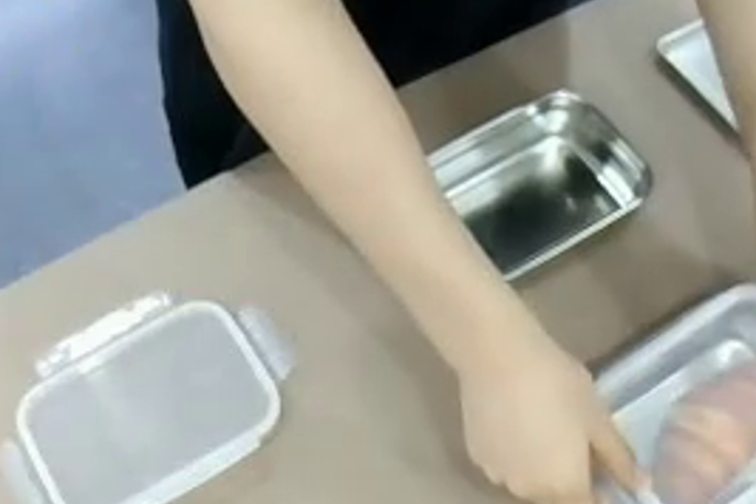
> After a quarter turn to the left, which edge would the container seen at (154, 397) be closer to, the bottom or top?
bottom
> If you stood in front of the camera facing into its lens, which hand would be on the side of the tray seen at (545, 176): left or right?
left
